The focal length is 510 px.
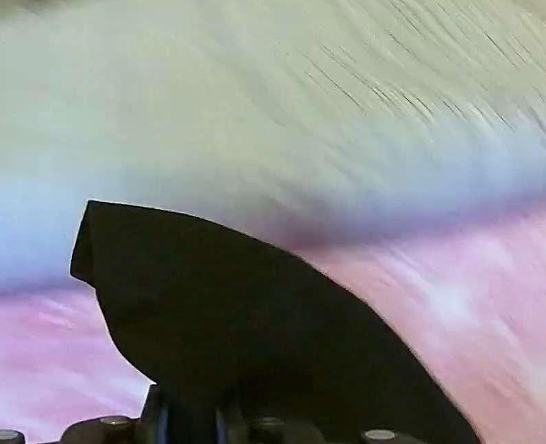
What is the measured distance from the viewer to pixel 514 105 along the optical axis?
613mm

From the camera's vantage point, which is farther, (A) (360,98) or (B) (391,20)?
(B) (391,20)

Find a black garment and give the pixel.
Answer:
(238, 311)

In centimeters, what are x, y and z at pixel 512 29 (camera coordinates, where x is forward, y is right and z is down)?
(76.0, 41.3, -33.4)

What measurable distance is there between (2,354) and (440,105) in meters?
0.56

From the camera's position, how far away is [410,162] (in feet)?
1.88

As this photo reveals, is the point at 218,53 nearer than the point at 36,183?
No

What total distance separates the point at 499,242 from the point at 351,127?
22.5 centimetres

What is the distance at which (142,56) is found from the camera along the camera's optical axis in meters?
0.67

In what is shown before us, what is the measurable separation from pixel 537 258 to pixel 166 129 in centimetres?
45.6

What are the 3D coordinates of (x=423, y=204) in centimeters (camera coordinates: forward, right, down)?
(58.1, 17.6, -2.3)

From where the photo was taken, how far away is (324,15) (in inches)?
30.34

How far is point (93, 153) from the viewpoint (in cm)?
50.1

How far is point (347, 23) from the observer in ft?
2.45

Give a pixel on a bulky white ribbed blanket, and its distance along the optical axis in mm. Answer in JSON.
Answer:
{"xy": [135, 126], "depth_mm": 538}

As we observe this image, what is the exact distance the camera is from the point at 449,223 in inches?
23.45

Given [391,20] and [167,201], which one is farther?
[391,20]

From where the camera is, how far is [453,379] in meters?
0.45
